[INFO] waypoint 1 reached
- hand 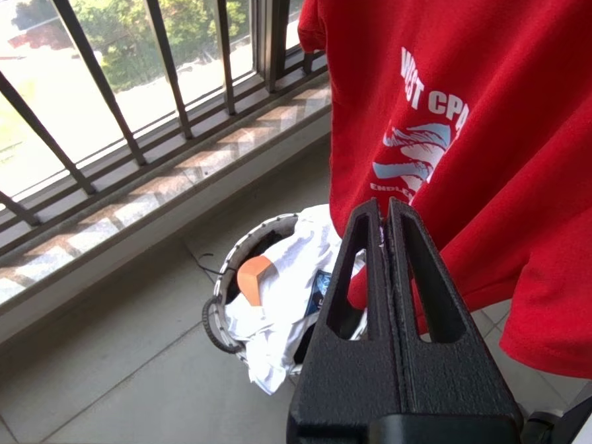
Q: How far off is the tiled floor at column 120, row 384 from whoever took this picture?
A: The picture puts the tiled floor at column 120, row 384 at a depth of 1.22m.
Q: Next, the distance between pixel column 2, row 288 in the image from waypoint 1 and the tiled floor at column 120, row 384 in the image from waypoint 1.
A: The vector from pixel column 2, row 288 in the image from waypoint 1 to the tiled floor at column 120, row 384 in the image from waypoint 1 has a length of 0.38m.
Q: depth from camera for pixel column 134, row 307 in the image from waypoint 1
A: The camera is separated from pixel column 134, row 307 in the image from waypoint 1 by 1.32m.
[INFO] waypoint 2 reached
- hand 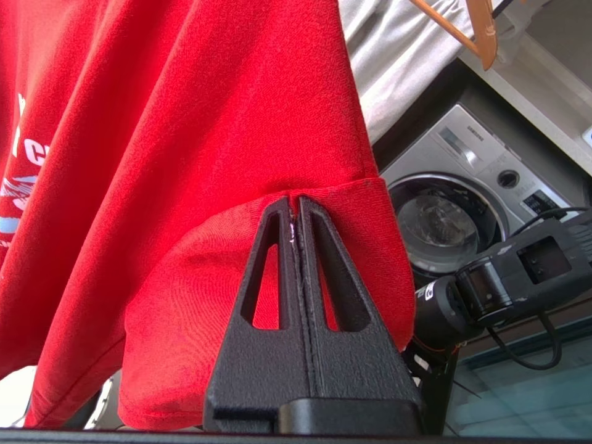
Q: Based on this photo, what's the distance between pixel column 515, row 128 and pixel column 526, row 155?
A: Measured point to point, pixel column 515, row 128 and pixel column 526, row 155 are 0.11m apart.
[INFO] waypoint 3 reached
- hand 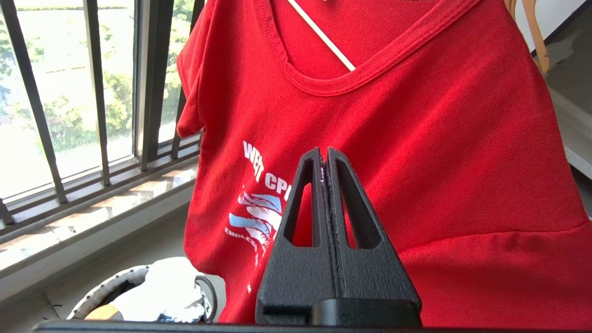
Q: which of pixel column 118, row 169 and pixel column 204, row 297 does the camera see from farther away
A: Given pixel column 118, row 169 and pixel column 204, row 297, the farther one from the lens is pixel column 118, row 169.
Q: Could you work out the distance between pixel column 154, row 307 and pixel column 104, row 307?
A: Taking depth into account, pixel column 154, row 307 and pixel column 104, row 307 are 0.14m apart.
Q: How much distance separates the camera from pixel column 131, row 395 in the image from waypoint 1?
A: Pixel column 131, row 395 in the image from waypoint 1 sits 1.21m from the camera.
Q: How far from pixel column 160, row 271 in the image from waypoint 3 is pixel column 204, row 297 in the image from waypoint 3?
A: From pixel column 204, row 297 in the image from waypoint 3 to pixel column 160, row 271 in the image from waypoint 3 it is 0.16m.
